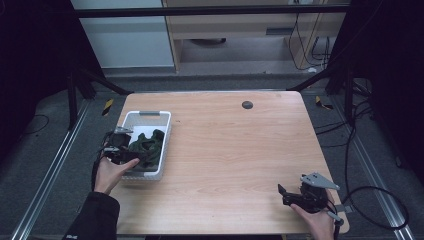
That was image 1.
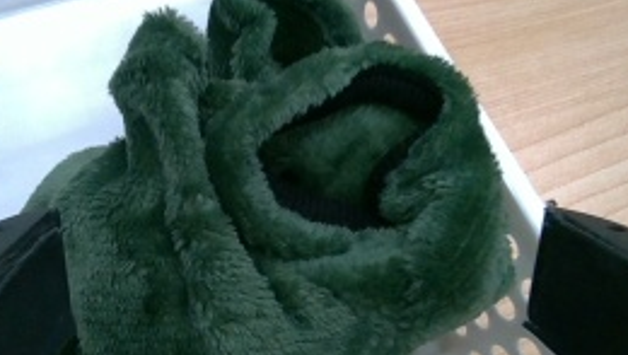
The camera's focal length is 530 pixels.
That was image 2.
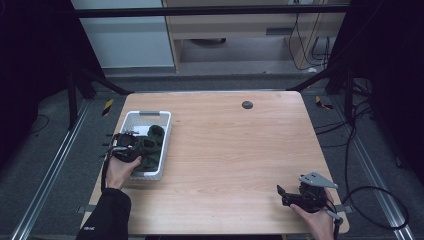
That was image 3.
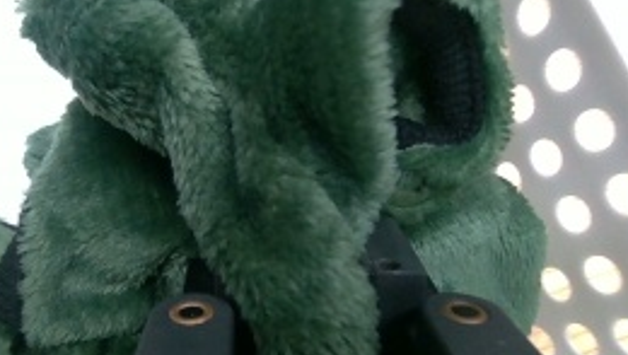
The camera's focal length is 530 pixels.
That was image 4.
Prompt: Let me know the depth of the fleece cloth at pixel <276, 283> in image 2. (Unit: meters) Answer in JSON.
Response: {"result_m": 0.106}

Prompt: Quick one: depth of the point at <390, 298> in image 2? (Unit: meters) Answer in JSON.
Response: {"result_m": 0.111}

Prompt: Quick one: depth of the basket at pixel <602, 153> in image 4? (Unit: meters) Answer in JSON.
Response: {"result_m": 0.115}

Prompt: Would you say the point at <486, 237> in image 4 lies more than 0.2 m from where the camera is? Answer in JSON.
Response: {"result": false}

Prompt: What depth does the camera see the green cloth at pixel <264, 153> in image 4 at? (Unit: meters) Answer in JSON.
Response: {"result_m": 0.078}

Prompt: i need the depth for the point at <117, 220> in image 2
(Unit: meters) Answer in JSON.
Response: {"result_m": 0.111}

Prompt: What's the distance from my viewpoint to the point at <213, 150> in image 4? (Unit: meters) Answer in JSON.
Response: {"result_m": 0.079}

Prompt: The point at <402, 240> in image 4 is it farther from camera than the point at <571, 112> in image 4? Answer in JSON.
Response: {"result": false}

